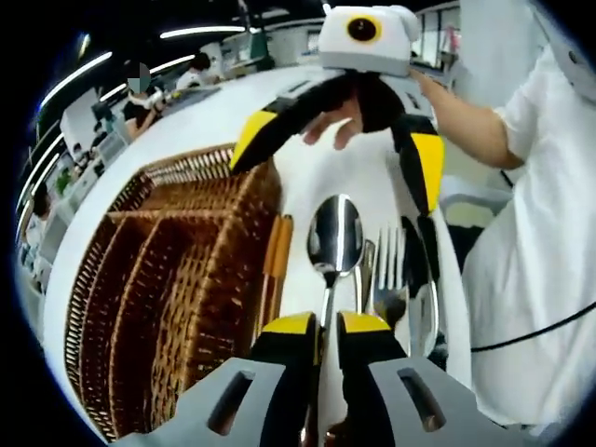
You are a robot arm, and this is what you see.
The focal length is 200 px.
Report the depth value at point (325, 248).
1: 28.8cm
2: 14.1cm
Answer: 2
Need the camera-distance difference: point (261, 206) minus point (263, 315).
1: 1.5cm
2: 3.1cm
3: 0.8cm
Answer: 2
Estimate the distance from the camera to point (353, 211).
1: 14.6cm
2: 7.5cm
3: 28.4cm
Answer: 1
Straight-line distance, point (353, 211) to point (261, 206)?
1: 7.3cm
2: 3.6cm
Answer: 1
What's the length of the vector from point (325, 248) to point (347, 178)?
1: 9.9cm
2: 19.8cm
Answer: 1
Give me the range from the camera to point (373, 254).
1: 25.0cm
2: 15.0cm
Answer: 2
Please tell me the depth of point (347, 178) as seen from the camera.
1: 43.9cm
2: 20.8cm
Answer: 2
From the viewpoint of this shot, is point (353, 255) under 30cm away?
1: No
2: Yes
Answer: 2
